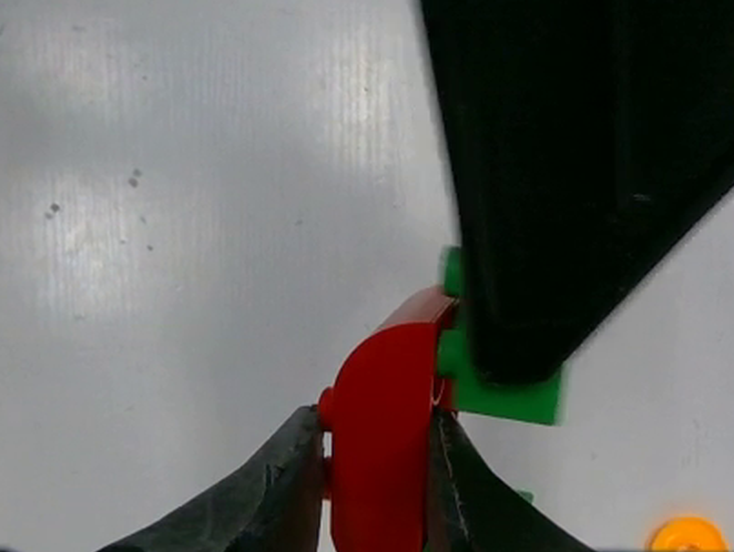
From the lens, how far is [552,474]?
37.9cm

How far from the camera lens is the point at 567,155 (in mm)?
96

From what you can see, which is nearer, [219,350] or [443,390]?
[443,390]

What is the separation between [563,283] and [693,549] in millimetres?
348

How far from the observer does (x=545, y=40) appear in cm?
8.9

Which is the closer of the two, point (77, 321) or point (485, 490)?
point (485, 490)

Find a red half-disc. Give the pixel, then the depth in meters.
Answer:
(383, 512), 0.136 meters

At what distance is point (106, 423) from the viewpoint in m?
0.35

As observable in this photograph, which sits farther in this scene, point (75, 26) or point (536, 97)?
point (75, 26)

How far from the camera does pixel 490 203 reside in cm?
10.2

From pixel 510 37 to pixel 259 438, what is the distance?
0.986ft

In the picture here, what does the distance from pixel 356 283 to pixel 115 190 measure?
0.418 ft

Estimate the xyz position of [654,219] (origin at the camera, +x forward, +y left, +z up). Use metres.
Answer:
(0.097, -0.039, 0.008)

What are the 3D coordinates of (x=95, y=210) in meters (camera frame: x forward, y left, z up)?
(0.360, 0.133, 0.032)

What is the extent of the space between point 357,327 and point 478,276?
0.872ft

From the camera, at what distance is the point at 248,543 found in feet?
0.25

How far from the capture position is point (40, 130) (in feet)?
1.18

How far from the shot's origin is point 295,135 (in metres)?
0.38
